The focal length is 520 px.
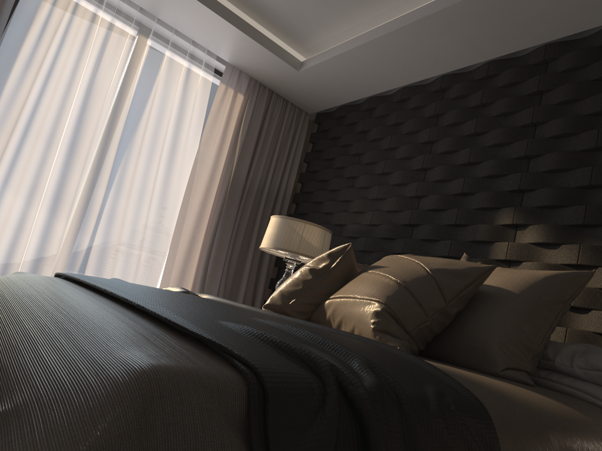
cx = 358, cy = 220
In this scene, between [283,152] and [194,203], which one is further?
[283,152]

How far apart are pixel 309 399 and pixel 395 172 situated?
9.86 feet

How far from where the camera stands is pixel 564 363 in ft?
6.16

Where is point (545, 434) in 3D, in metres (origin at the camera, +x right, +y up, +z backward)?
(0.44, -0.50, -1.21)

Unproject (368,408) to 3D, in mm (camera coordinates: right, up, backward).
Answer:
(16, -298, -817)

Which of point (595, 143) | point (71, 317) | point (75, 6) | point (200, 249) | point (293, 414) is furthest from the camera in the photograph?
point (200, 249)

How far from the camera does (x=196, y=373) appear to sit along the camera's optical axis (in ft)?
2.33

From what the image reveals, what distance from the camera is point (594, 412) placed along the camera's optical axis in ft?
5.13

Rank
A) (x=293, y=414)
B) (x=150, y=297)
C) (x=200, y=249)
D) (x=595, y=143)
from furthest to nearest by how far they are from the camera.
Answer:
(x=200, y=249), (x=595, y=143), (x=150, y=297), (x=293, y=414)

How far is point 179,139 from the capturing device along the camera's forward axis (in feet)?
13.2

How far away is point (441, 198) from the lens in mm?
3256

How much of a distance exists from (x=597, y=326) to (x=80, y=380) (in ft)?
7.06

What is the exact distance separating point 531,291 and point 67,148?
3147 millimetres

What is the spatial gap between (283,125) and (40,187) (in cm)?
206

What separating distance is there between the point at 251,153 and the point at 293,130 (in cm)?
55

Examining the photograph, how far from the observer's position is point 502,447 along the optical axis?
1076 millimetres

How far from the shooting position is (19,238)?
3.25 meters

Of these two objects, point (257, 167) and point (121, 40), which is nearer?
point (121, 40)

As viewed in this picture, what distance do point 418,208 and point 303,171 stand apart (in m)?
1.77

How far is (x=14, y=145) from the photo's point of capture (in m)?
3.28

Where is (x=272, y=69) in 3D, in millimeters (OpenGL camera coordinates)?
(-695, 1231, -4218)

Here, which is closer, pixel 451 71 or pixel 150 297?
pixel 150 297

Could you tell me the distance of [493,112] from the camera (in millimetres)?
3170
